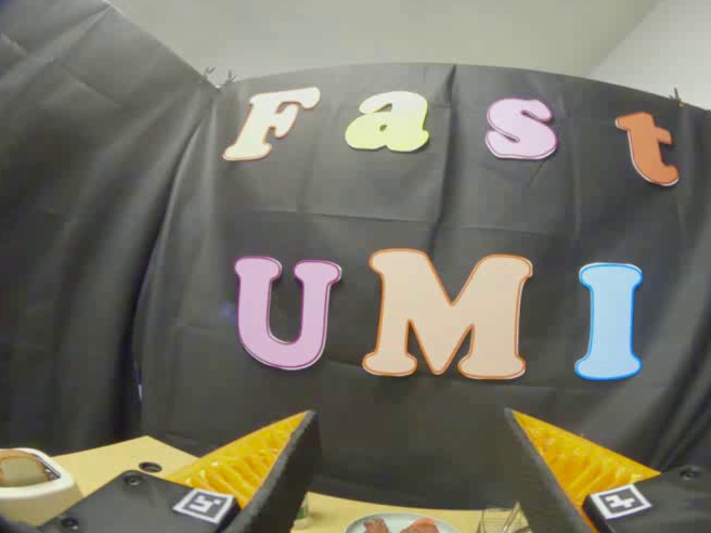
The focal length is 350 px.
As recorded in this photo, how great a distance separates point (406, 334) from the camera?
2.437ft

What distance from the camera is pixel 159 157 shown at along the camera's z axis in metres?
1.011

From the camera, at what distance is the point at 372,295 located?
0.790 m

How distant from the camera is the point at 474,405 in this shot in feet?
2.224

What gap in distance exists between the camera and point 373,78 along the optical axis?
94.5cm

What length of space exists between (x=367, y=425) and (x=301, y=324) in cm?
30.8

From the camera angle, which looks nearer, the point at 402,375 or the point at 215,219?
the point at 402,375

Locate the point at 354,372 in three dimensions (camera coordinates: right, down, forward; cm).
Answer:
(-0.7, 27.0, 76.6)

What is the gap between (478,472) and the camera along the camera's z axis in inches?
25.32

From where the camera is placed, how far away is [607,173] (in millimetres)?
693

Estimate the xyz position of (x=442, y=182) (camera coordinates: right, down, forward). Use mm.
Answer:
(199, -229, 797)

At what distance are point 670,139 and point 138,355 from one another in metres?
1.745

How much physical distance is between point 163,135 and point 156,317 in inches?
26.81

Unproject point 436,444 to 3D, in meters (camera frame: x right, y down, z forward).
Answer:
(0.164, 0.455, 0.683)

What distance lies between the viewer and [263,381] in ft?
2.700

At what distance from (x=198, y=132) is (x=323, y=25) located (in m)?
0.934

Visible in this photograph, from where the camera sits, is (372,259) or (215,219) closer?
(372,259)

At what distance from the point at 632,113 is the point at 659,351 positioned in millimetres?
775

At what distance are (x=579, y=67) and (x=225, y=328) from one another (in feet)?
7.151

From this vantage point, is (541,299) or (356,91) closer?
(541,299)

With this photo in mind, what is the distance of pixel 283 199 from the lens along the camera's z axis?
35.84 inches
